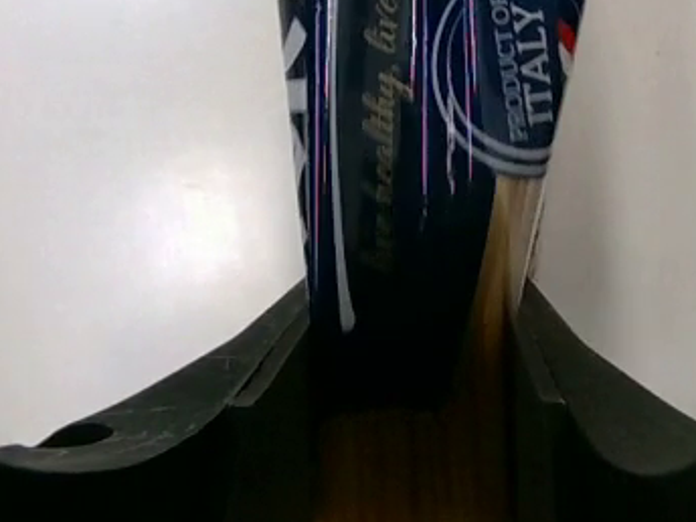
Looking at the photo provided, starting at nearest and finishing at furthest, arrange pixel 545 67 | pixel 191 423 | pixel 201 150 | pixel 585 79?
pixel 191 423, pixel 545 67, pixel 585 79, pixel 201 150

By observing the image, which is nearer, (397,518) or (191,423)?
(191,423)

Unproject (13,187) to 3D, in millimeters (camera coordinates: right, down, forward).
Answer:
(-93, -21, 235)

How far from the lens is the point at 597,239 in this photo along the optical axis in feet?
0.691

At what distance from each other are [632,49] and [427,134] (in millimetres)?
102

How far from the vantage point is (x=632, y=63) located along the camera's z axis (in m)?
0.191

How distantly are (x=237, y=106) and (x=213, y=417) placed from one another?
0.468 ft

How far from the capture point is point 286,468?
0.109 meters

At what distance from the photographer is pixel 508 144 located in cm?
11.6

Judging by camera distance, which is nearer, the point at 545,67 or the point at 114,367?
the point at 545,67

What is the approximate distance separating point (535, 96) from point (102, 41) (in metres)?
0.139

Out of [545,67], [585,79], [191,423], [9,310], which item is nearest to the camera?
[191,423]

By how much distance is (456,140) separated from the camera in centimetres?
11.5

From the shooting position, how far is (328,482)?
12.9 centimetres

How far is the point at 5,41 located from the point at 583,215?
161 millimetres

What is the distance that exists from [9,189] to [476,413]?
16.5cm

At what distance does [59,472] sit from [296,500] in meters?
0.069

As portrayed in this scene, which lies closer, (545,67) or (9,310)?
(545,67)

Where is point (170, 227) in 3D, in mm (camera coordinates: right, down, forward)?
(-49, -10, 231)

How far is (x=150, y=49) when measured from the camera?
21.2 cm

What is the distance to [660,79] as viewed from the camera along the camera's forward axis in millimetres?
191

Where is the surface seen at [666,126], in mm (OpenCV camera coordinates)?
(82, -35, 196)

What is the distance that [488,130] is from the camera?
0.378ft
